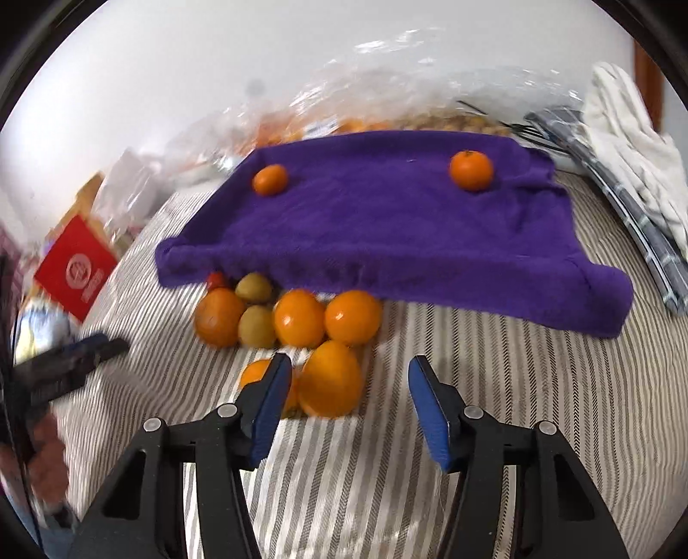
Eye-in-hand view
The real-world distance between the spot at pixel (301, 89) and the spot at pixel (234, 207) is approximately 0.26 m.
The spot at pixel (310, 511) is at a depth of 0.10 m.
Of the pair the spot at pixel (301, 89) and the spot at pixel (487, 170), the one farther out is the spot at pixel (301, 89).
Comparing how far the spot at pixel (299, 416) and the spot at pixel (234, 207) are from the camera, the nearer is the spot at pixel (299, 416).
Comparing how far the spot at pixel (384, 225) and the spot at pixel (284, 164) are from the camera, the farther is the spot at pixel (284, 164).
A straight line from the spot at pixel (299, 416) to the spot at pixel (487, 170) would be 0.24 m long.
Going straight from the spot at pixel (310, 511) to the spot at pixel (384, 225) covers 0.20 m.
